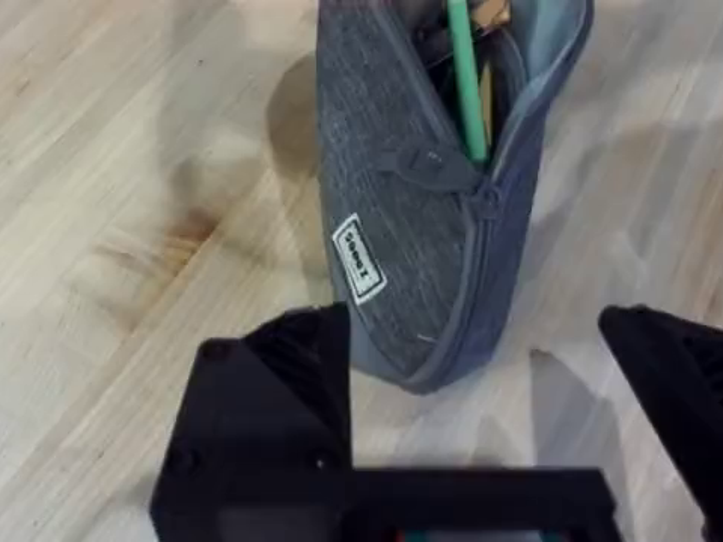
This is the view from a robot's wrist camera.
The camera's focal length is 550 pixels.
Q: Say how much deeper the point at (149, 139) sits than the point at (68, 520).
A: 7.5 centimeters
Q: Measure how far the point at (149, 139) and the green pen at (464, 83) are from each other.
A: 17.6 centimeters
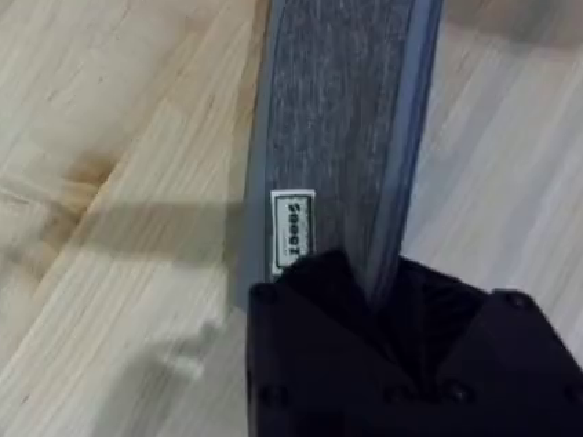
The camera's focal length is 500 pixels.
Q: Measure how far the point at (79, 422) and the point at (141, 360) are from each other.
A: 4.3 centimeters
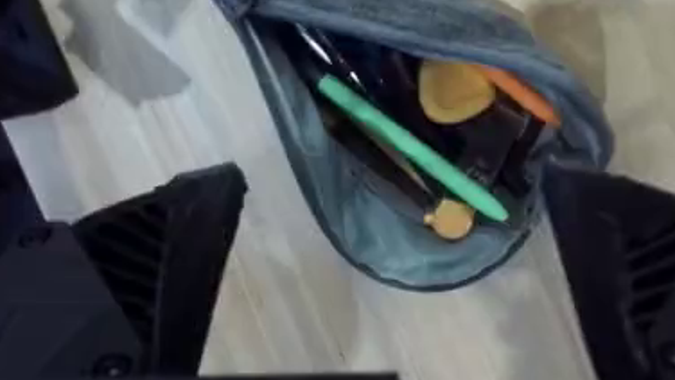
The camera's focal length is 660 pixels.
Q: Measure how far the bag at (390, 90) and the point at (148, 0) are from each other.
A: 17.4 centimeters
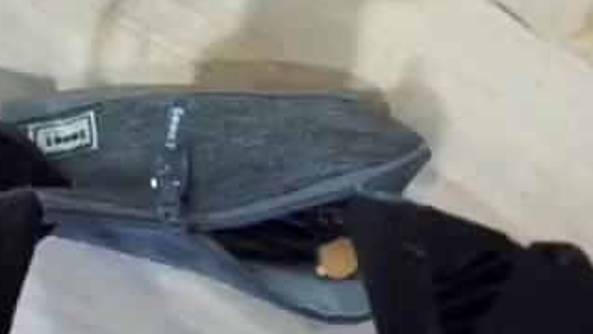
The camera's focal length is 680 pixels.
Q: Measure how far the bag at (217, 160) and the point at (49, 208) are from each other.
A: 8.1 centimeters
